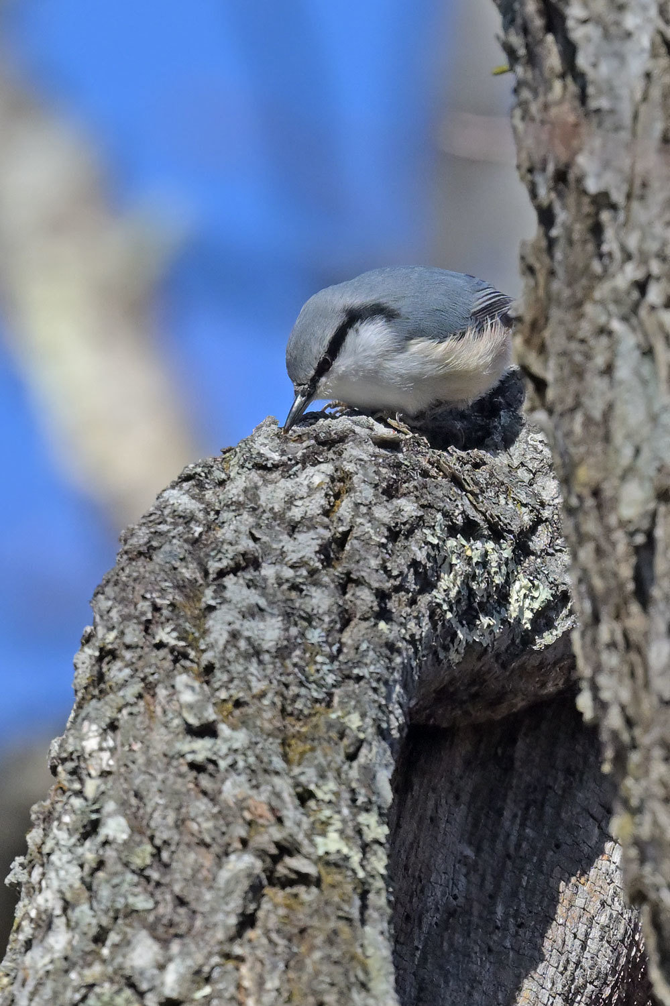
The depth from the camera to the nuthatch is 590 mm.
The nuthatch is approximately 57 mm in width.
